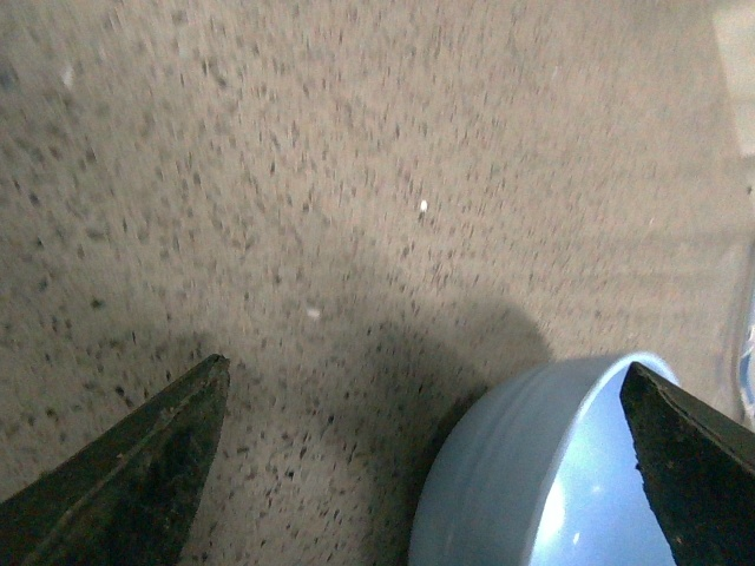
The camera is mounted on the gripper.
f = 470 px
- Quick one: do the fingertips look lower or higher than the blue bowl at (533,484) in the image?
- In the image, the fingertips appear higher than the blue bowl at (533,484).
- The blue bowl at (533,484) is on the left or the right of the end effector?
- Right, judging by the image.
